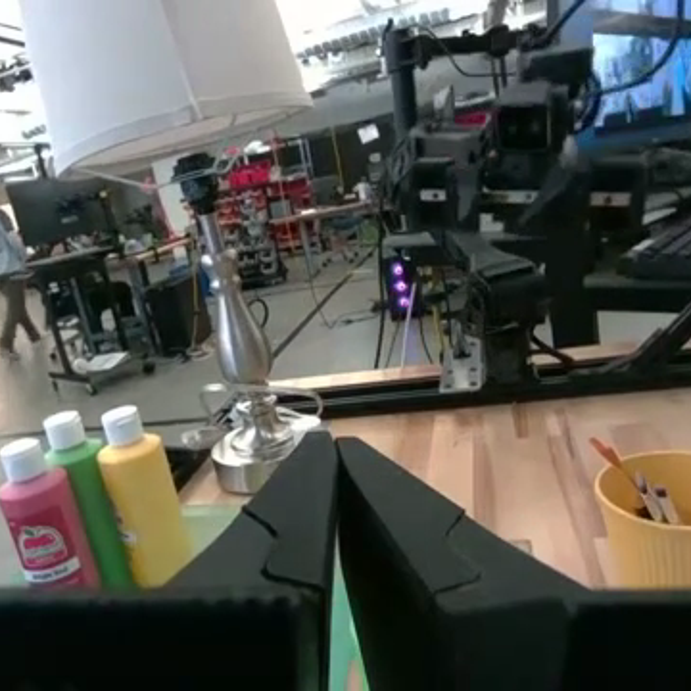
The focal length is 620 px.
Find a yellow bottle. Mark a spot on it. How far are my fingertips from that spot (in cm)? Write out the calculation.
Where the fingertips would meet: at (334, 460), depth ≈ 11.0 cm
Yellow bottle: at (137, 473), depth ≈ 45.6 cm
Ahead = object depth - fingertip depth = 45.6 - 11.0 = 34.6 cm
Right of the fingertips ≈ -11.2 cm
Down from the fingertips ≈ 7.0 cm
Total distance = √(ahead² + right² + down²) = √(34.6² + (-11.2)² + 7.0²) = 37.0 cm
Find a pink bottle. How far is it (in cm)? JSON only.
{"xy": [37, 507], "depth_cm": 42.3}
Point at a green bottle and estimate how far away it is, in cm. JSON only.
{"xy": [71, 450], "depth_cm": 45.0}
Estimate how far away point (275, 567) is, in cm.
6.2
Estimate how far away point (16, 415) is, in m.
3.384
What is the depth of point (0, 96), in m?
4.657
